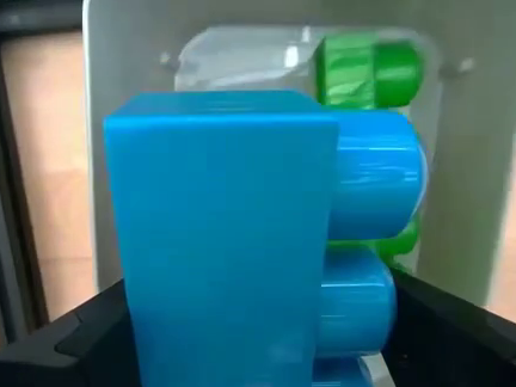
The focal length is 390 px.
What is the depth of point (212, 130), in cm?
6.4
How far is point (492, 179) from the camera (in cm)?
14.4
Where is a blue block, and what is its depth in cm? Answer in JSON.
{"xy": [221, 155], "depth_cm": 6.5}
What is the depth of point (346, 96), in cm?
15.7
